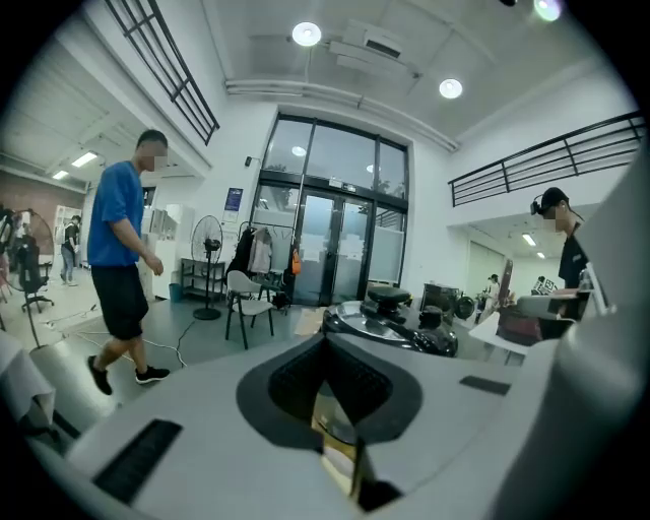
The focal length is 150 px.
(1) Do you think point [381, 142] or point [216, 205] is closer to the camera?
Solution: Point [216, 205]
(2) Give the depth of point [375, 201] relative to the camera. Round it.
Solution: 3.3 metres
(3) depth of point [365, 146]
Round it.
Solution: 3.3 metres
